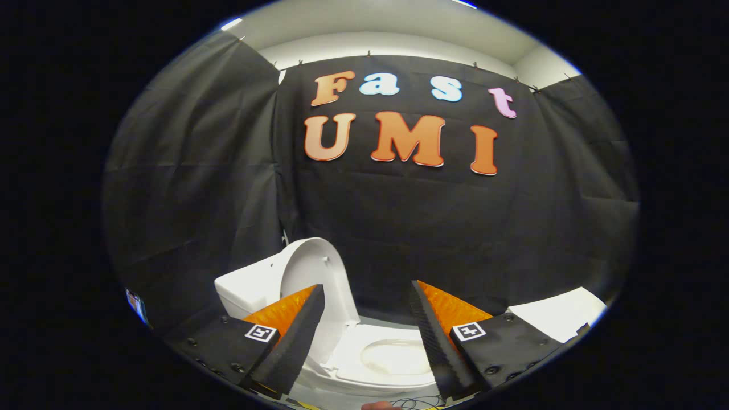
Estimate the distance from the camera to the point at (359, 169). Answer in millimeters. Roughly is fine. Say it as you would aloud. One thousand one hundred forty millimetres
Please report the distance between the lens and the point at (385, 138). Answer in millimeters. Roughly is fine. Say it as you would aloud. One thousand sixty-eight millimetres
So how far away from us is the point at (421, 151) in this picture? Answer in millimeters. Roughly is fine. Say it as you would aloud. One thousand twenty-nine millimetres
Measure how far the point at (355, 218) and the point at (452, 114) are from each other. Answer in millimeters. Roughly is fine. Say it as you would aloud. One thousand thirty-three millimetres
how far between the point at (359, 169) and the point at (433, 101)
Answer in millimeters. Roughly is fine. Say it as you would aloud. Seven hundred forty-two millimetres
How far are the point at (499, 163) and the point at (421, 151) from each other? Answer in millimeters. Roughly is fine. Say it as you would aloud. Five hundred thirty-six millimetres
